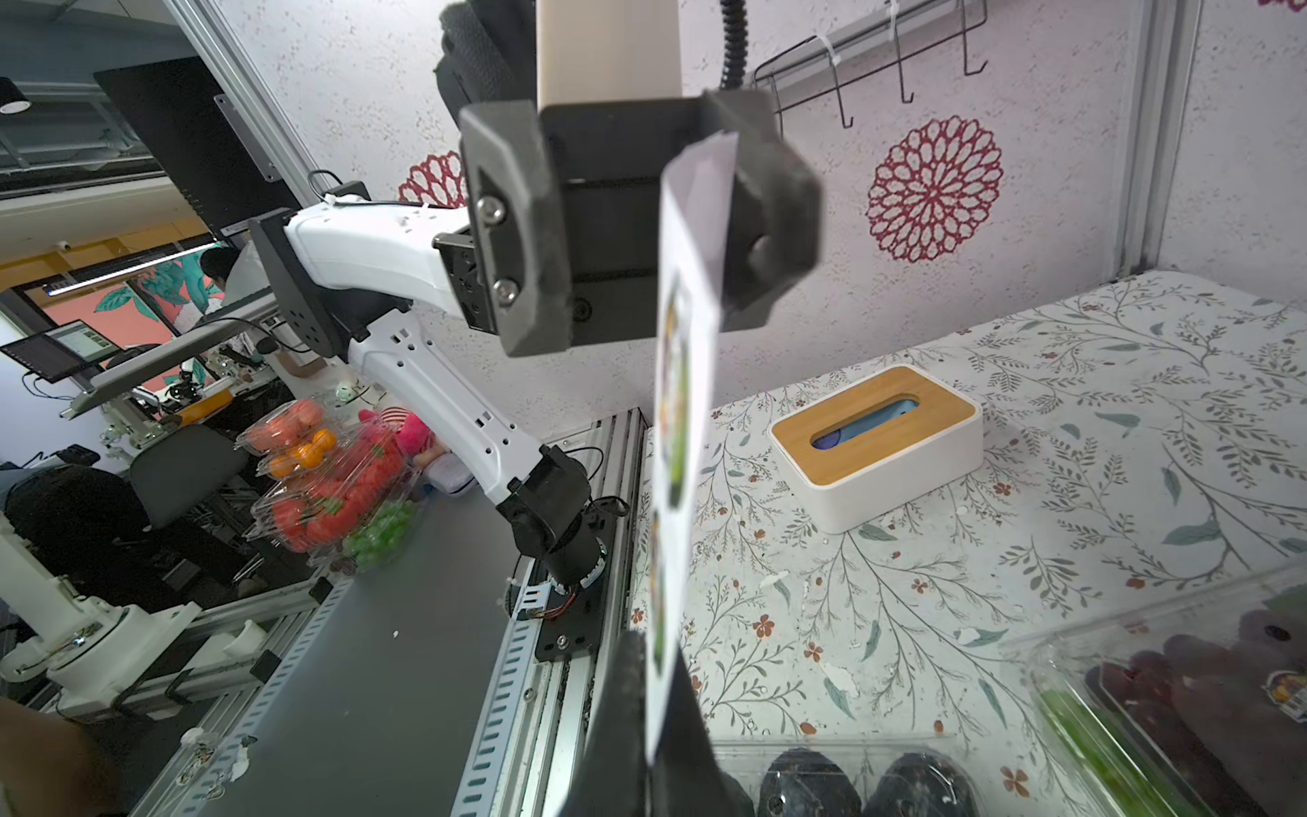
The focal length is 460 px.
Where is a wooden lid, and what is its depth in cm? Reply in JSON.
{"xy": [941, 410], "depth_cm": 44.9}
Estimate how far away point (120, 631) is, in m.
0.70
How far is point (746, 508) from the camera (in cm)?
52.7
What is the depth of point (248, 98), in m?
0.58
